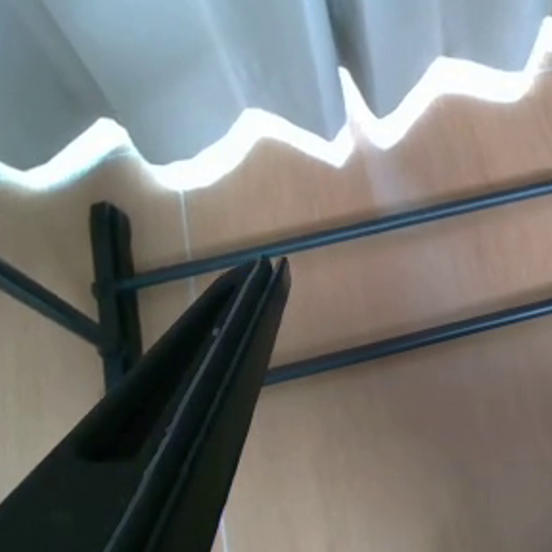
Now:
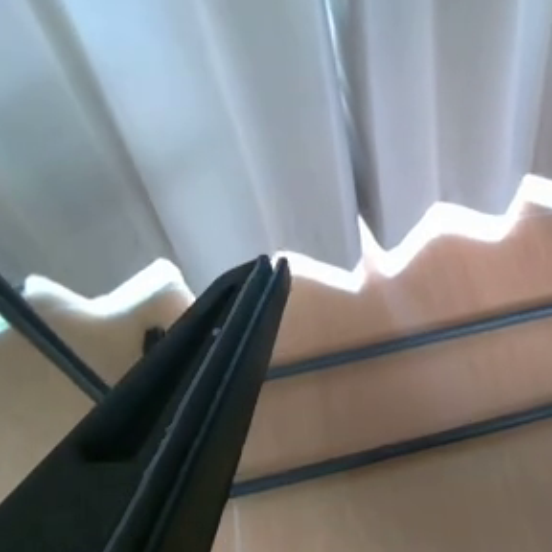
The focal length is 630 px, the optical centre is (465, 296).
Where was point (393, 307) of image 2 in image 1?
[387, 179]
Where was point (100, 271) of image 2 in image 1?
[34, 140]
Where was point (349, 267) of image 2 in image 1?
[330, 137]
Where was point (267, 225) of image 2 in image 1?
[233, 81]
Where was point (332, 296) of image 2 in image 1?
[313, 166]
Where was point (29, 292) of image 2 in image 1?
out of view
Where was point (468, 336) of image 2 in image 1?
[475, 213]
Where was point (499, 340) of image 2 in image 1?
[511, 217]
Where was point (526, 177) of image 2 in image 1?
[547, 20]
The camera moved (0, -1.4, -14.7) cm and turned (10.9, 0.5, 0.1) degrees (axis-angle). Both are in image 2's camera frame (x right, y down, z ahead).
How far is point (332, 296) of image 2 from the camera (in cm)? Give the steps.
Match in image 1: (313, 166)
Lens distortion: small
Corrected for the turn = (313, 166) rotated by (-10.9, -0.5, -0.1) degrees = (310, 288)
Parallax in x = 310 - 332 = -22 px
Pixels from centre = 310 - 465 = -155 px
Depth = (focal length * move right - pixels from centre * move ahead) / parallax = (630 * 0 - (-155) * (-14.7)) / (-22) = (0 - 2278.5) / (-22) = -2278.5 / (-22) = 103.6 cm
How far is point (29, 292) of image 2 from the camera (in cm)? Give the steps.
Match in image 1: out of view, so can't triangulate
Depth by eye ≈ 98.9 cm
